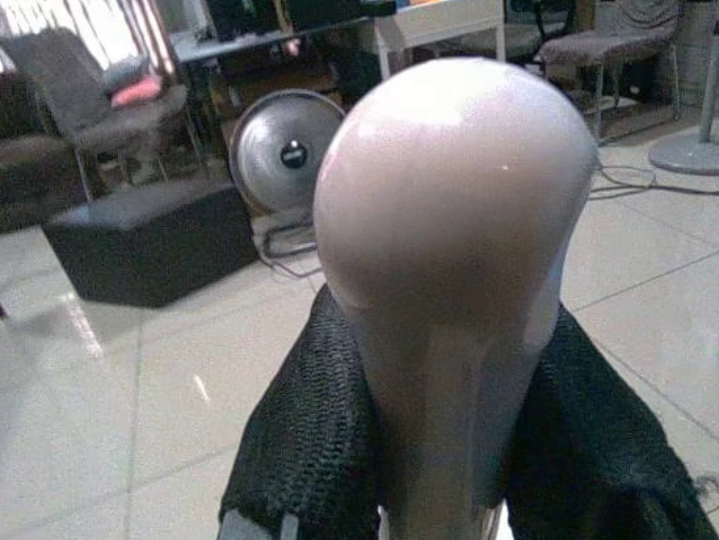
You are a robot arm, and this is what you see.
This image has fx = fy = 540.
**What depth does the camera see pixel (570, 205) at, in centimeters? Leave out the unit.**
6.2

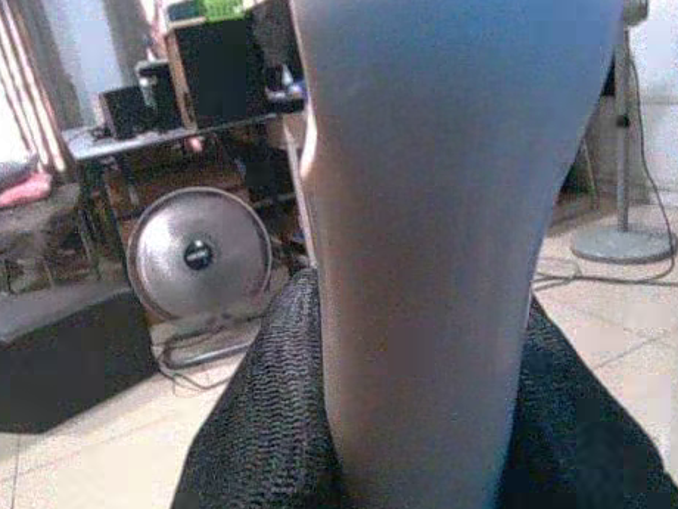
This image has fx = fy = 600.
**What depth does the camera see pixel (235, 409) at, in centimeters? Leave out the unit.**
6.7

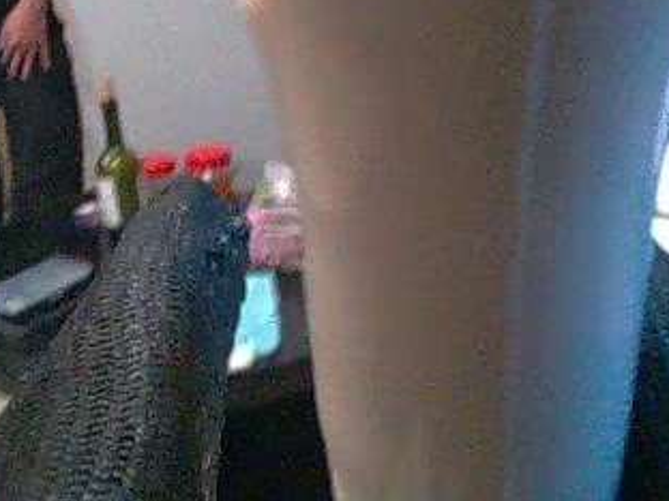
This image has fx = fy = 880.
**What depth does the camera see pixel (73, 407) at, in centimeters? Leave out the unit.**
6.6

